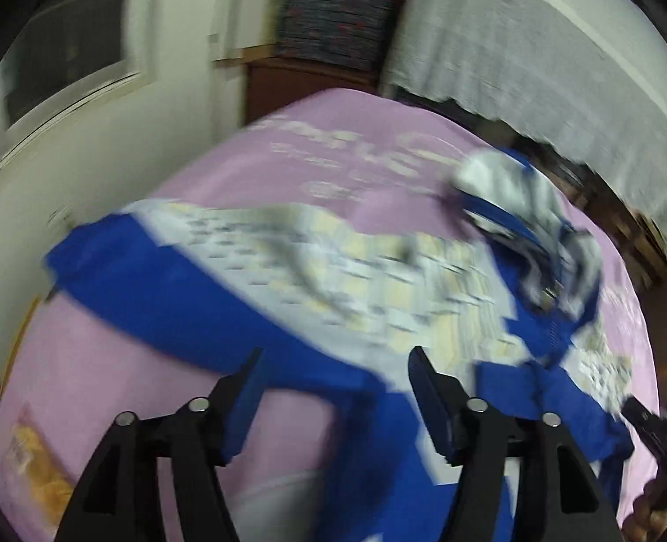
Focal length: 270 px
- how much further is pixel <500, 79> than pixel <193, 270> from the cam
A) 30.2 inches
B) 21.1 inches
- B) 21.1 inches
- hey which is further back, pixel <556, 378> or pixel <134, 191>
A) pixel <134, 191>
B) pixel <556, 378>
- A) pixel <134, 191>
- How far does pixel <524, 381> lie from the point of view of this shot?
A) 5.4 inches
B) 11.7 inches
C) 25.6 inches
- A) 5.4 inches
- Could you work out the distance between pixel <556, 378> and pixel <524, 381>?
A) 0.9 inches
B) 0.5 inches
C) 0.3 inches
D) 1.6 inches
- D) 1.6 inches
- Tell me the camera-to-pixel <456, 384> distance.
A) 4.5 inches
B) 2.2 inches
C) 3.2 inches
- C) 3.2 inches
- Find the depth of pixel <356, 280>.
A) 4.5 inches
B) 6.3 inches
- B) 6.3 inches
